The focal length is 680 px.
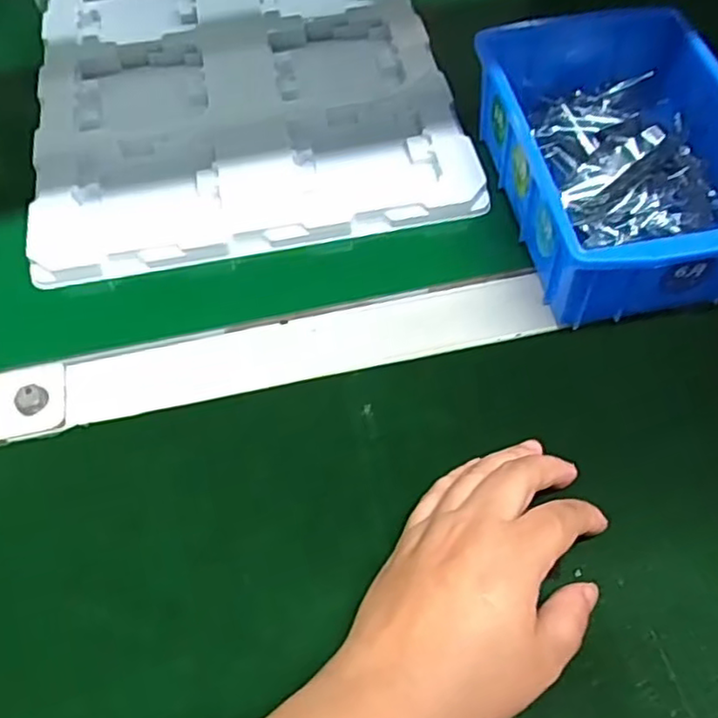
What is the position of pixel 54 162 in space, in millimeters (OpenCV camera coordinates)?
(-199, -128, 464)

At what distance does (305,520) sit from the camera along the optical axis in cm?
32.8

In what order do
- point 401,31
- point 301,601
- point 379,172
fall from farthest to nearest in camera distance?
point 401,31 > point 379,172 > point 301,601

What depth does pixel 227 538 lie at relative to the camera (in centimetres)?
32.2

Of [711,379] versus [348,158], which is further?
[348,158]

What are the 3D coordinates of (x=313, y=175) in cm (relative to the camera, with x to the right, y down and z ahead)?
(-2.9, -11.6, 44.4)

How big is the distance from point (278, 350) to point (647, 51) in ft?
1.00

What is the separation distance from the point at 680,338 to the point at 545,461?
0.476ft

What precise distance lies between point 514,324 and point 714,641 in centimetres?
18.2

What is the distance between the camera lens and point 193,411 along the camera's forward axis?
363 mm

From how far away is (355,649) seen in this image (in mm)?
249

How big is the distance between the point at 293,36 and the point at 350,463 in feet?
1.16

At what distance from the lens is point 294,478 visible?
0.34 meters

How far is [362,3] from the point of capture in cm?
55.5

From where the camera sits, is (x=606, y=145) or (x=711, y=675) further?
(x=606, y=145)

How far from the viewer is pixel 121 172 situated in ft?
1.52

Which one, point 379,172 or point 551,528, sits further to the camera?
point 379,172

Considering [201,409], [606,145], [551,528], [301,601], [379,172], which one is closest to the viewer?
[551,528]

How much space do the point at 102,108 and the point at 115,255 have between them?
14.6cm

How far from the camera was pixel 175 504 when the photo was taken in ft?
1.08

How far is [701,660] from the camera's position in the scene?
0.28 meters

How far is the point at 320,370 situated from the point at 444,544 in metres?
0.14

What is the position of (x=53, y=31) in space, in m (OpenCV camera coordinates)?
(-0.230, -0.246, 0.541)
